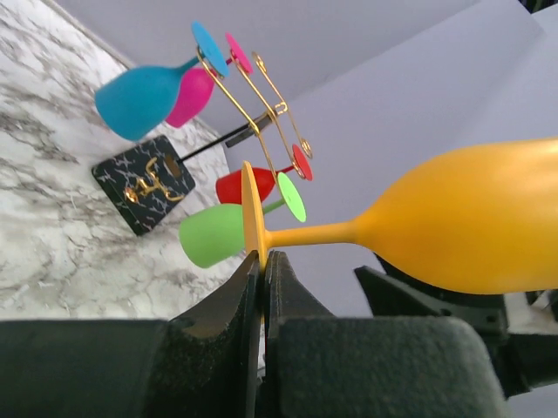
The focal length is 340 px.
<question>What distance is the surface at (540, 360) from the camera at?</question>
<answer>~31.7 centimeters.</answer>
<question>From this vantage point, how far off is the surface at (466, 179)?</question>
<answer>~15.6 centimeters.</answer>
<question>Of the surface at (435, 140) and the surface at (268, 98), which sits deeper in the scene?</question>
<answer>The surface at (268, 98).</answer>
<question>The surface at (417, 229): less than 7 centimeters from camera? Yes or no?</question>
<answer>No.</answer>
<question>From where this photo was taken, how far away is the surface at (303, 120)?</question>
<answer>~107.8 centimeters.</answer>
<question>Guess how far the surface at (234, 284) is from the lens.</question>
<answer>~10.1 centimeters.</answer>
